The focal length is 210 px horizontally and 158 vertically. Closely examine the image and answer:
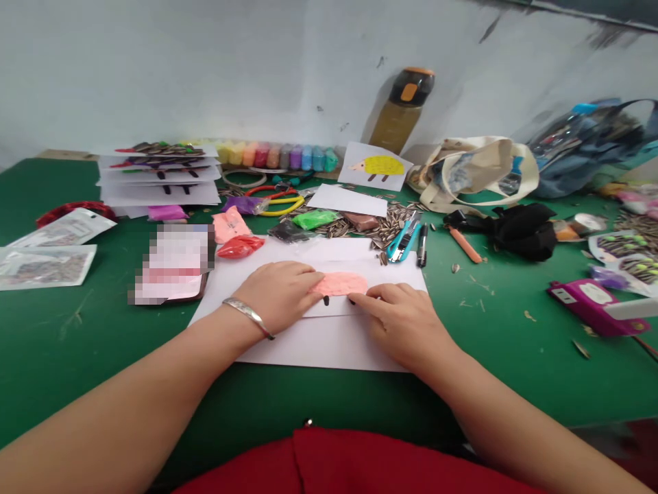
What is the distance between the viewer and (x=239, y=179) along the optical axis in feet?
1.457

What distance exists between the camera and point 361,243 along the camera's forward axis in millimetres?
363

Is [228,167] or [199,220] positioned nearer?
[199,220]

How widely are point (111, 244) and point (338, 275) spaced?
33.6 centimetres

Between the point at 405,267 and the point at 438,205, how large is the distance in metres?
0.222

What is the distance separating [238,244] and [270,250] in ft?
0.165

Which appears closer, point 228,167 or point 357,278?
point 357,278

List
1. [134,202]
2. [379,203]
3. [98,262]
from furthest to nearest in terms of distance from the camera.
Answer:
[379,203] > [134,202] > [98,262]

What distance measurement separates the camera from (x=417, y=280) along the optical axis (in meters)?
0.332

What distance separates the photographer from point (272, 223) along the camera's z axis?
14.97 inches

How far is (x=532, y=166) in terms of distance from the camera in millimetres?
421

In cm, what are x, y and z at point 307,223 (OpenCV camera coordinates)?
(-3.6, -5.3, 36.1)

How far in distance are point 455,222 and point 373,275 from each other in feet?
0.729

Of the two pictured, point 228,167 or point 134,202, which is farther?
point 228,167

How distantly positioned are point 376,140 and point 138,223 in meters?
0.477

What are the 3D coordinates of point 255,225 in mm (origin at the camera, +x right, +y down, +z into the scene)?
(-131, -51, 374)

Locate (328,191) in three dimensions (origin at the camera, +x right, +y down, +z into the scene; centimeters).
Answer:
(-0.1, -15.6, 44.7)

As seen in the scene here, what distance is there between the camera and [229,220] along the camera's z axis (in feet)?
1.136

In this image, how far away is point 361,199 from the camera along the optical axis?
1.444 feet

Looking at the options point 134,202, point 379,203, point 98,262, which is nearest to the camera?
point 98,262

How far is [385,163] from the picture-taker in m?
0.465

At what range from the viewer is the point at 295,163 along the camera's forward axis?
1.491 feet

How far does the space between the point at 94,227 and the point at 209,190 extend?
17.8cm
